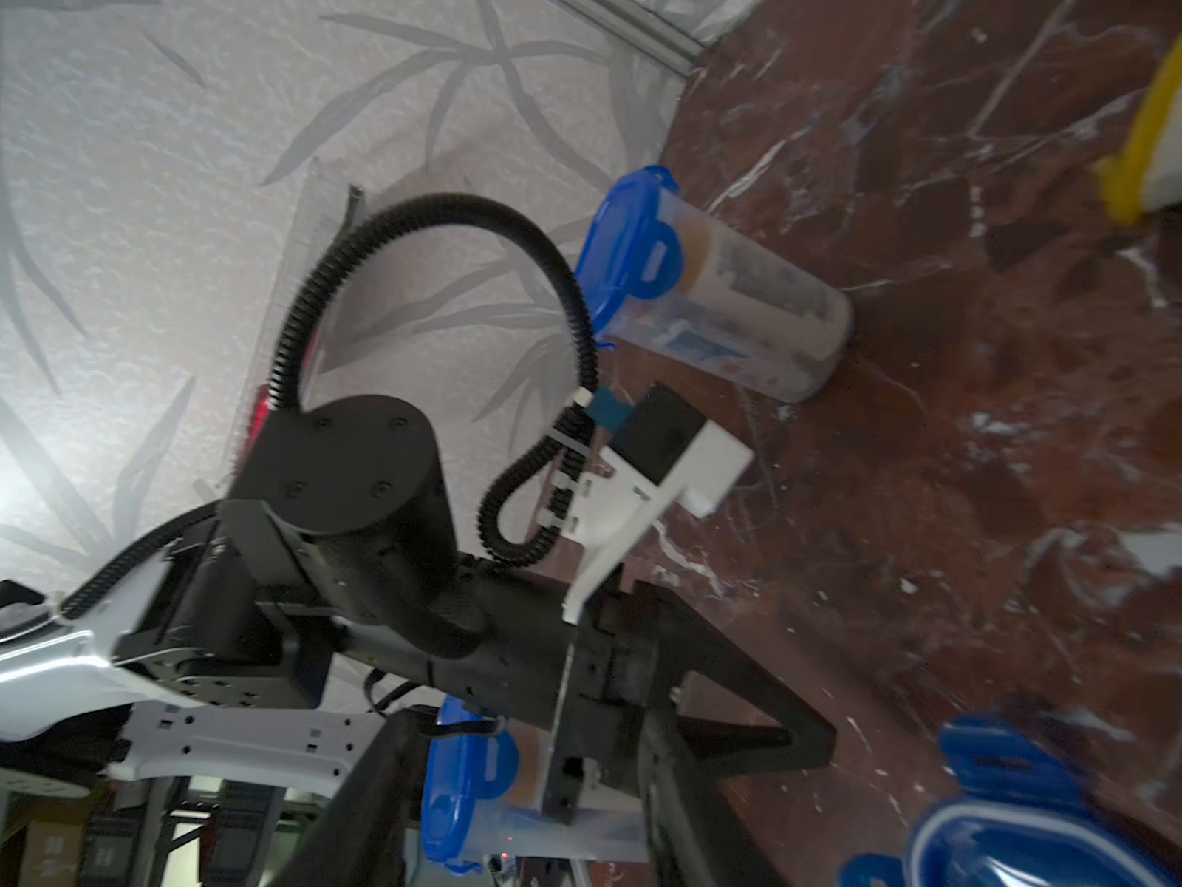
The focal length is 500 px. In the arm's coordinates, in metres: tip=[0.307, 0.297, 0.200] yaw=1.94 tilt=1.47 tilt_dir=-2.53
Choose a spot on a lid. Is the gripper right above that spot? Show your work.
Lid: at (629, 263)
Where the gripper would land: (1115, 849)
Gap right in the image ≈ 0.023 m (as if seen from straight overhead; perspective puts the point's pixel left of the landing spot)
Gap up in the image ≈ 0.196 m
Image right, in the arm's axes = (cos(yaw), sin(yaw)) = (cos(1.94), sin(1.94)) = (-0.361, 0.933)
Image up, in the arm's axes = (-sin(yaw), cos(yaw)) = (-0.933, -0.361)
Move = gap right × image right + gap up × image up = 0.023 × (-0.361, 0.933) + 0.196 × (-0.933, -0.361) = (-0.191, -0.049) m
Target = tip + move = (0.307, 0.297) + (-0.191, -0.049) = (0.116, 0.248) m
Distance to move = √((-0.191)² + (-0.049)²) = 0.197 m
Lined up (within 0.02 m)? 0.197 ≥ 0.02, so no
